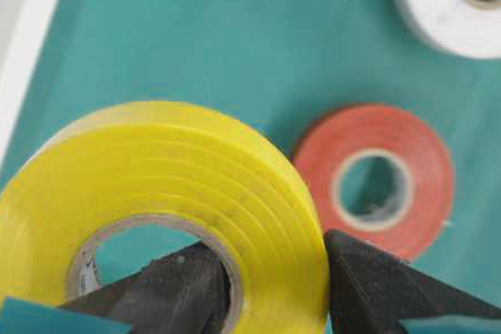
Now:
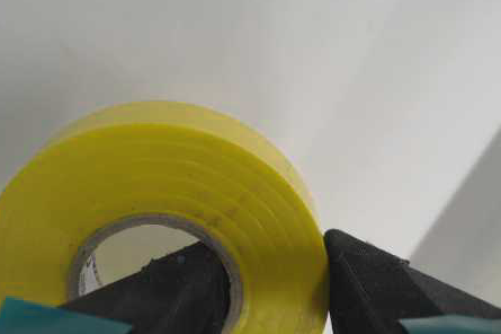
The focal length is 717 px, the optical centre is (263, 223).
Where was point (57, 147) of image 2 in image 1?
moved
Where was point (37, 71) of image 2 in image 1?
out of view
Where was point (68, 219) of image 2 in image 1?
moved
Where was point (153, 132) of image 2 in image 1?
moved
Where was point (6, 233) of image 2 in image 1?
moved
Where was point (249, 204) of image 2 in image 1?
moved
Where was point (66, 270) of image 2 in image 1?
moved
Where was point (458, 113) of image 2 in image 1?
out of view
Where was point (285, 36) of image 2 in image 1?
out of view
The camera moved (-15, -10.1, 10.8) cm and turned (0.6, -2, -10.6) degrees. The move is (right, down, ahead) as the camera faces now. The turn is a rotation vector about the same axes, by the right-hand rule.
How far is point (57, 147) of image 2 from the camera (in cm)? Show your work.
In image 1: it moved, so can't triangulate
Estimated depth ≈ 13.0 cm
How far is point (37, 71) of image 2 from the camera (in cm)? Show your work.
In image 1: out of view, so can't triangulate
Estimated depth ≈ 17.7 cm
